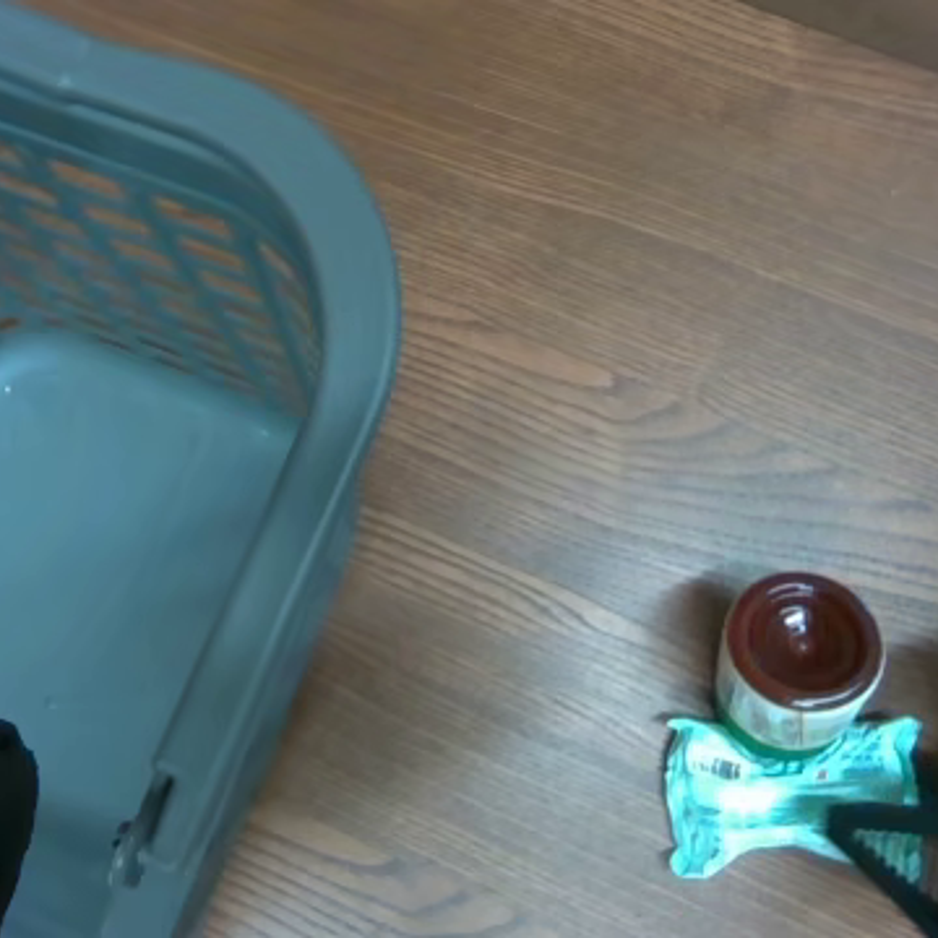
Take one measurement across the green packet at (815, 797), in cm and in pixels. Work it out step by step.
Physical span ~ 11.8 cm
Opposite edges: (668, 797), (915, 797)
Apparent span = 915 - 668 = 247 px
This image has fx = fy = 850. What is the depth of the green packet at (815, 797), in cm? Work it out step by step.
Depth = focal length * physical span / apparent span = 850 * 11.8 / 247 = 40.6 cm
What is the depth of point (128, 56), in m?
0.20
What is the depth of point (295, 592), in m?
0.19
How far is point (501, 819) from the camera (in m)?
0.44
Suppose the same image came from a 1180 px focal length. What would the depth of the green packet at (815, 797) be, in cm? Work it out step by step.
Depth = focal length * physical span / apparent span = 1180 * 11.8 / 247 = 56.4 cm
